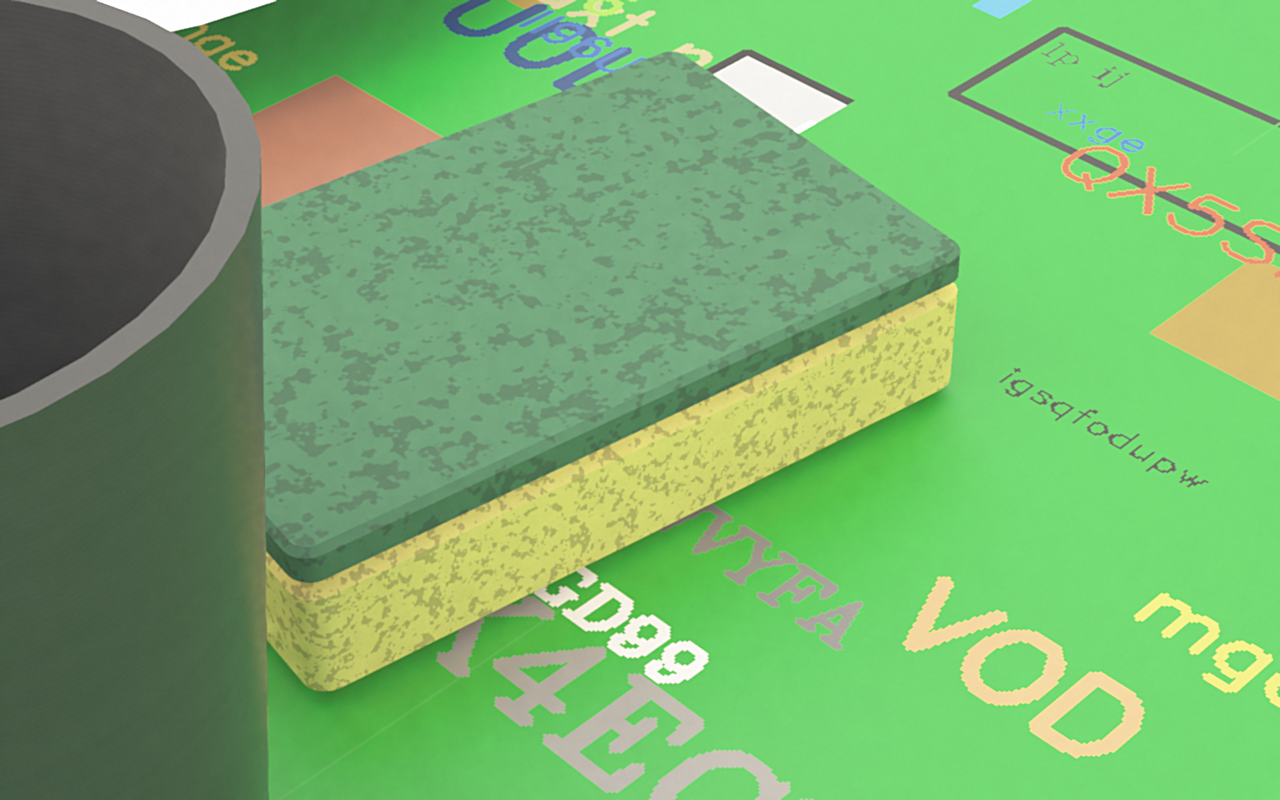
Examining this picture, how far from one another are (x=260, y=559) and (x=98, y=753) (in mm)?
27

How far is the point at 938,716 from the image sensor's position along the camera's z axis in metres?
0.295

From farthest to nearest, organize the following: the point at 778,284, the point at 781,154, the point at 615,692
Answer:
the point at 781,154
the point at 778,284
the point at 615,692

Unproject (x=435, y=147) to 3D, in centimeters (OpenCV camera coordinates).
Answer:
(-3.1, -3.8, 35.2)

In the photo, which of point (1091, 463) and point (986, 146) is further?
point (986, 146)

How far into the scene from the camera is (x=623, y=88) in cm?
36.4

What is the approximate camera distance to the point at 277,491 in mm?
292

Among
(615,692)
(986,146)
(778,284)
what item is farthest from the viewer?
(986,146)

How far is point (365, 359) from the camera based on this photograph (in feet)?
1.024

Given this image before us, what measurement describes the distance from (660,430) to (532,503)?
2.1cm

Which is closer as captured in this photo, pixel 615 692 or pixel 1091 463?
pixel 615 692

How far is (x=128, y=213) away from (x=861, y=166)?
183mm

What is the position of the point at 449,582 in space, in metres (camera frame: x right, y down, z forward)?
(-0.024, 0.023, 0.300)

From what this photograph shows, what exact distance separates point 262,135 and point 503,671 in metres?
0.137

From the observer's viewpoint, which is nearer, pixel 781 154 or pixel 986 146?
pixel 781 154

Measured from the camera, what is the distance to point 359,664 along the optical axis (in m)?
0.298

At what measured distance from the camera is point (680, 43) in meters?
0.425

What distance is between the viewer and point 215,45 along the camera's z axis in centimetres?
42.8

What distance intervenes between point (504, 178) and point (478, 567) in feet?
0.227

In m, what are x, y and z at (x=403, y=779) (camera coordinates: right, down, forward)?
(-0.029, 0.047, 0.289)

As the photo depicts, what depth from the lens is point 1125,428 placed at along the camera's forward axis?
0.338 metres

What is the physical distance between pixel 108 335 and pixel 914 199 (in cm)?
17.4

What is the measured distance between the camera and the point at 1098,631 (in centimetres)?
30.7
